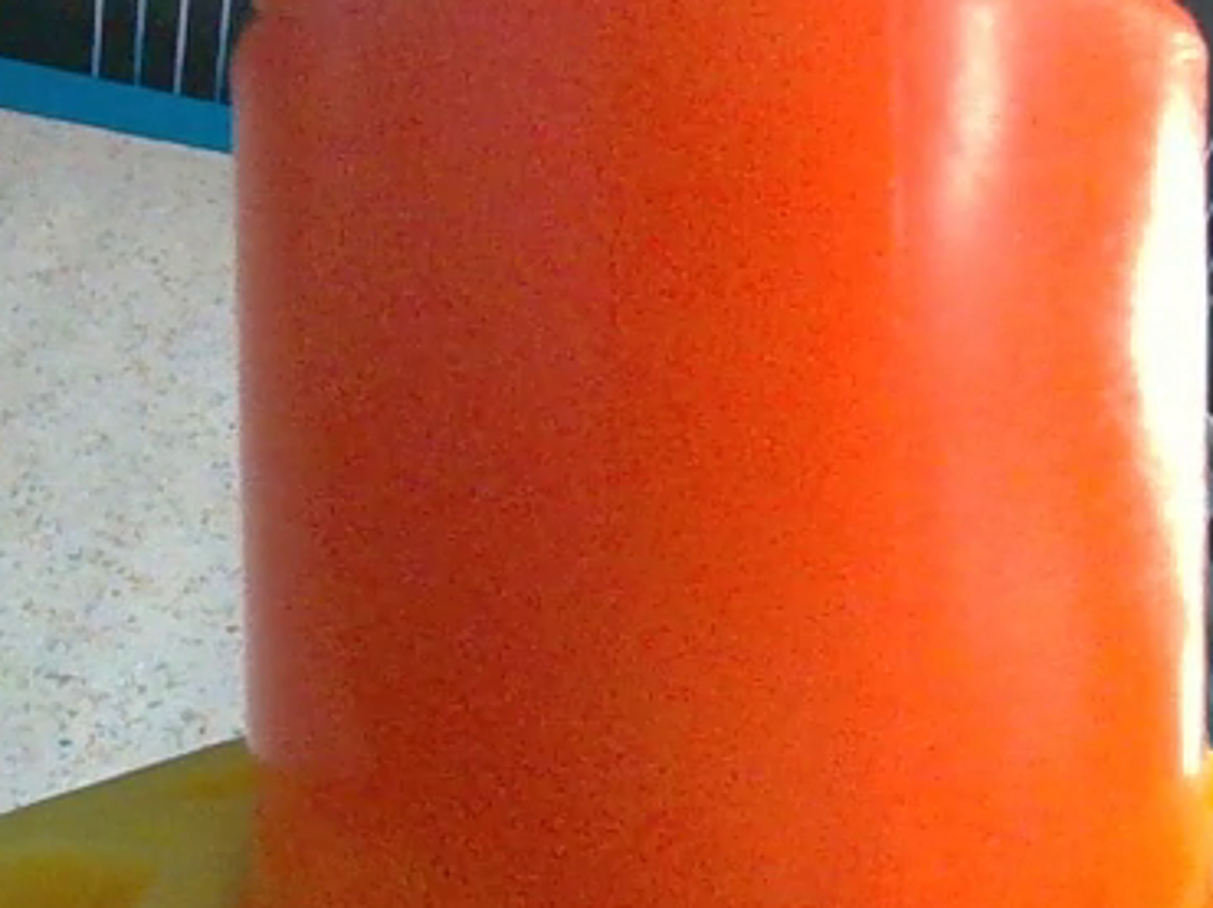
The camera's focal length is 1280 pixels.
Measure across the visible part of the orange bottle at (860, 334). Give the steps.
True span ≈ 4.5 cm
Opposite edges: (240, 334), (1201, 334)
Span in the image = 1201 - 240 = 961 px
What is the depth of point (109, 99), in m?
0.59
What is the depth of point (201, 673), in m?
0.33
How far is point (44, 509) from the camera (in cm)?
36.3
